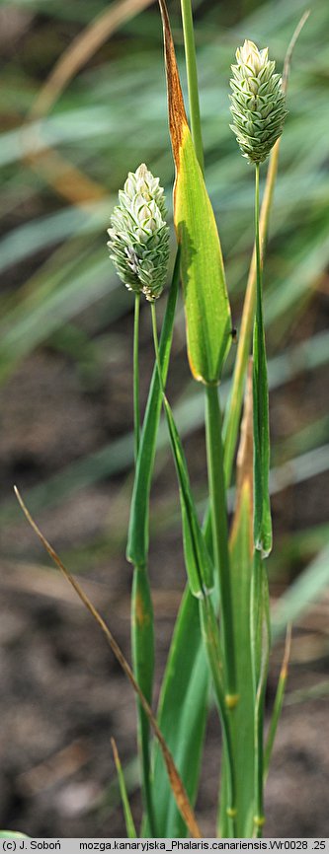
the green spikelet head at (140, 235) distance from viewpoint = 0.29 m.
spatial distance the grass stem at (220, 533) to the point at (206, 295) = 0.06 m.
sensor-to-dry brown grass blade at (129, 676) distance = 0.35 m.
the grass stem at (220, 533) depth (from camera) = 0.34 m.
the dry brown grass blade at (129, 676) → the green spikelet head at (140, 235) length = 0.12 m.
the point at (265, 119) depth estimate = 0.29 m.
